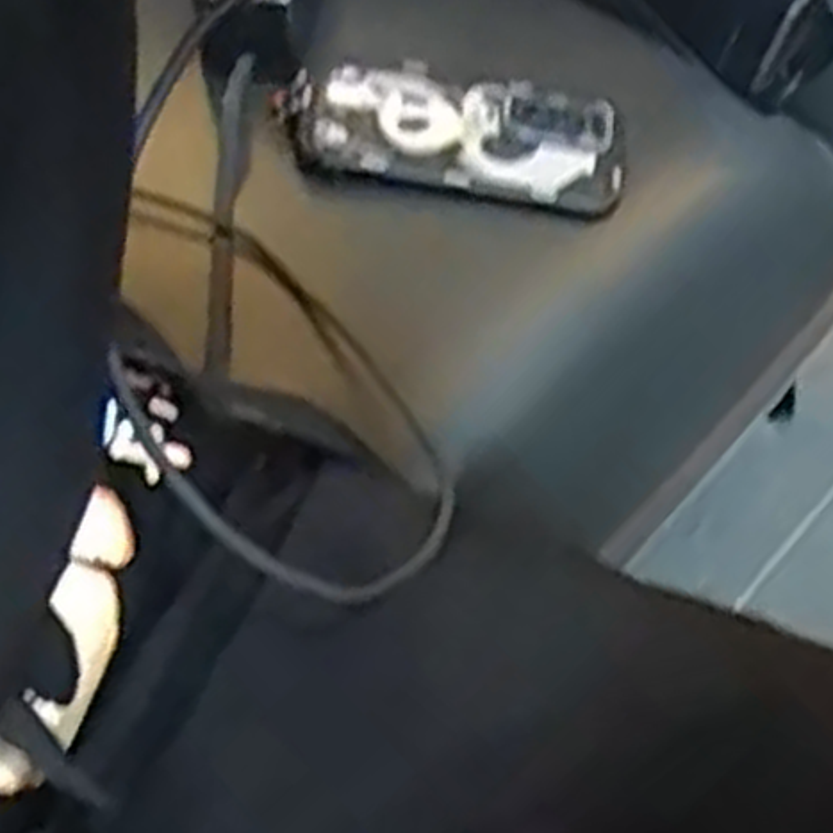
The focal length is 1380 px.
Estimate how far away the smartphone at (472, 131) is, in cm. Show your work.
Edge pixels: (278, 108), (625, 169)
Real size across the view ≈ 17.9 cm
Size in pixels = sqrt((625 - 278)^2 + (169 - 108)^2) = 352 px
Depth = focal length * real size / size in pixels = 1380 * 17.9 / 352 = 70.2 cm
